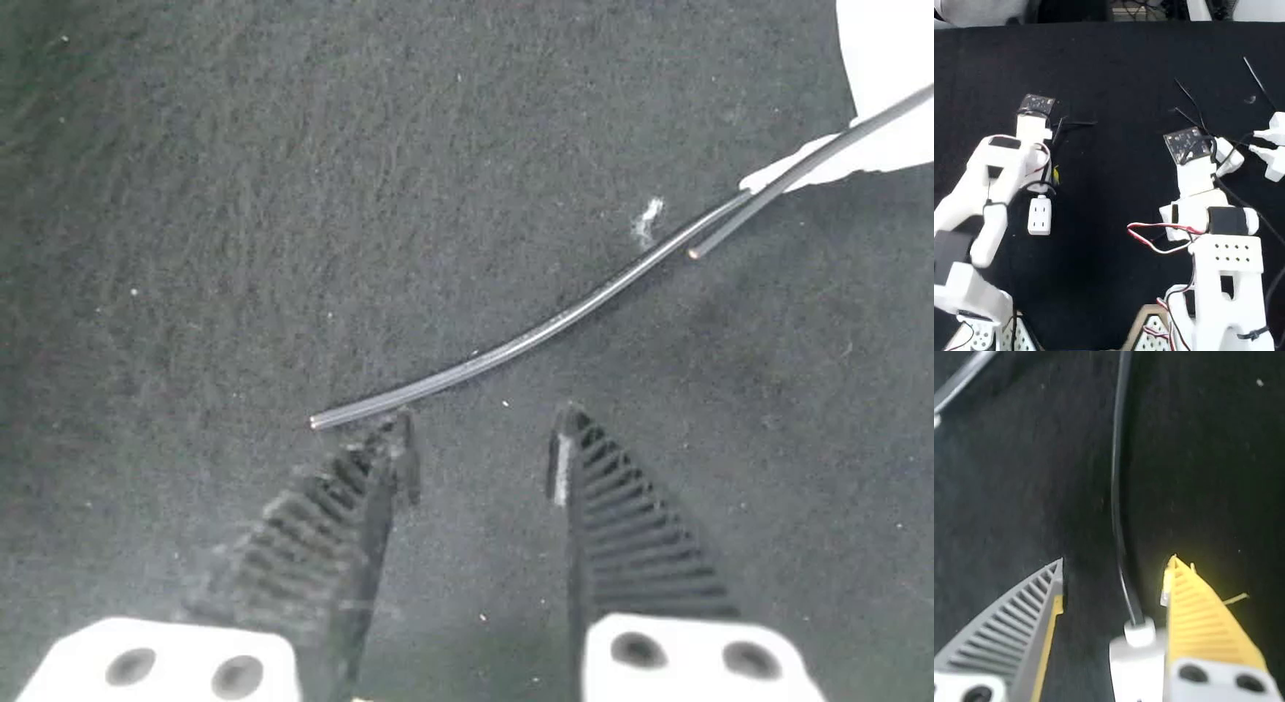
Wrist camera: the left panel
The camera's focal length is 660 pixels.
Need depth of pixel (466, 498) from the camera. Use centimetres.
Looks like 18.4 centimetres.
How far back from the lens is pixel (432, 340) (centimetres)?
About 17.7 centimetres.
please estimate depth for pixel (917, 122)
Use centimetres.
About 17.0 centimetres.
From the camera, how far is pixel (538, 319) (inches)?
7.0 inches.
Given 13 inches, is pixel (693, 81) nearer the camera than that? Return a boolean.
True
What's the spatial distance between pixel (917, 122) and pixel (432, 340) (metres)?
About 0.137 metres.
